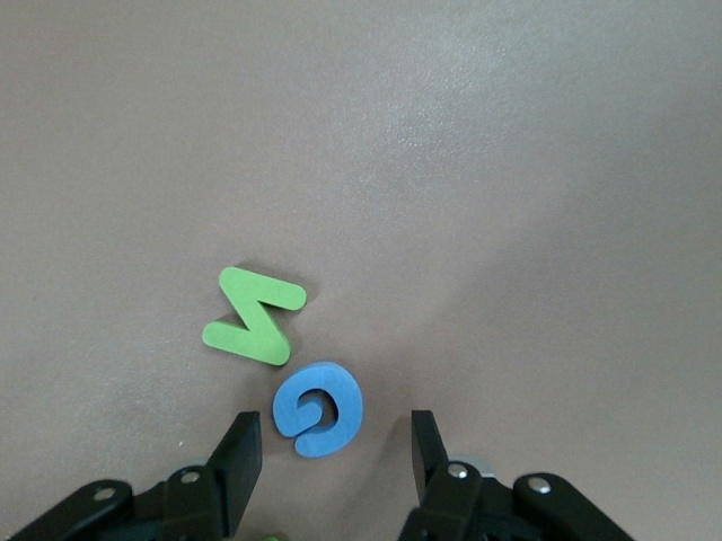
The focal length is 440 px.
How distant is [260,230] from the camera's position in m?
0.164

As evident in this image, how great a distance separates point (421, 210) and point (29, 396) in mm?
161

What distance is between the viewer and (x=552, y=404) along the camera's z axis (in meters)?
0.167

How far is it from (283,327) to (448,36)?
129mm

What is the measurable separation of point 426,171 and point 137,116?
11.1 cm

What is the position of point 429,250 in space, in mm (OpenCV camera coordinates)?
(25, -8, 166)

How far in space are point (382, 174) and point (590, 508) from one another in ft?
0.400

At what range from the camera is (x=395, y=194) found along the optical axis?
166mm

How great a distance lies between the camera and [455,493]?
0.342 feet

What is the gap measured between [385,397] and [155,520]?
8.5 centimetres

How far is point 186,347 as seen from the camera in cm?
16.2

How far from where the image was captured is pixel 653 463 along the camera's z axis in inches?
6.61

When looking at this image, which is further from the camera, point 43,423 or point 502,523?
point 43,423

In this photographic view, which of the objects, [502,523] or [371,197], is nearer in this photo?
[502,523]

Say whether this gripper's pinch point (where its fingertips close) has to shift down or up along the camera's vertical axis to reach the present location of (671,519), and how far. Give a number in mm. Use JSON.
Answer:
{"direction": "down", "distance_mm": 36}

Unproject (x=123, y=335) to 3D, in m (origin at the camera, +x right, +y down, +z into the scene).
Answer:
(-0.089, 0.023, 0.161)

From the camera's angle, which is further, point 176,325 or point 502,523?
point 176,325

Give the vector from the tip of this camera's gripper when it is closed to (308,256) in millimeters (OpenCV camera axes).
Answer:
(-10, -66, 0)

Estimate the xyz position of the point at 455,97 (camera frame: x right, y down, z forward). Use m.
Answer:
(0.035, -0.068, 0.168)

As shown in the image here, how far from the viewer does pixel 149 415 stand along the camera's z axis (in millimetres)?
161

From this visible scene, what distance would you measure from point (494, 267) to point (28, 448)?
18.5 cm

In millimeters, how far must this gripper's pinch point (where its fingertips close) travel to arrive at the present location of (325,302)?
48

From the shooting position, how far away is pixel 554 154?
16.9 cm

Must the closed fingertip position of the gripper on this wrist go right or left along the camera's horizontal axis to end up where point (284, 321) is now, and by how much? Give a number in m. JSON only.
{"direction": "left", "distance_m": 0.019}

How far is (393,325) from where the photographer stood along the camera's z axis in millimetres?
165
